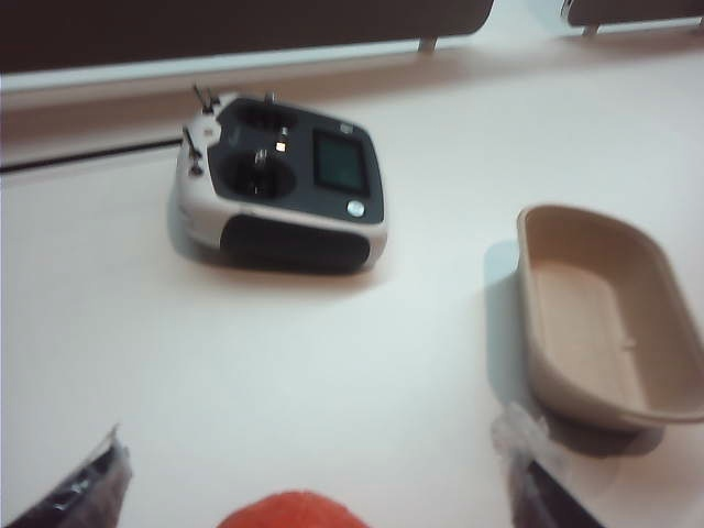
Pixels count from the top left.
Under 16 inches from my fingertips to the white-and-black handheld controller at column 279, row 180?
yep
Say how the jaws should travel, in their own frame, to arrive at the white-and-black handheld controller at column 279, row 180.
left 2.0 inches / down 1.5 inches / forward 10.6 inches
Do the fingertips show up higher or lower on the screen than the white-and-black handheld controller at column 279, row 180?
lower
